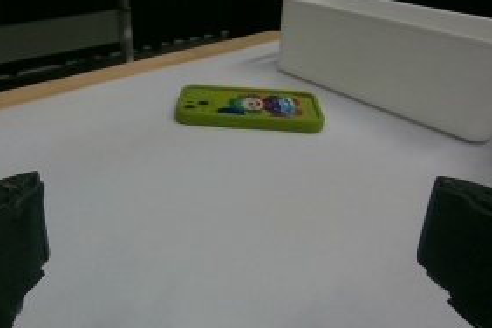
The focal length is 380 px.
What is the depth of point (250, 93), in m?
0.428
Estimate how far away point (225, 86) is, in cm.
43.4
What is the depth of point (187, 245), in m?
0.248
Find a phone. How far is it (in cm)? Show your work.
Location: (257, 109)
Opposite edges: (177, 103), (322, 112)
Size in pixels = √((322 − 177)² + (112 − 103)²) = 145 px
Actual size ≈ 15.0 cm
Depth = focal length × actual size ÷ size in pixels = 380 × 15.0 ÷ 145 = 39.3 cm
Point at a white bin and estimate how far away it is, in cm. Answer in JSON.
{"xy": [447, 67], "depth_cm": 35.3}
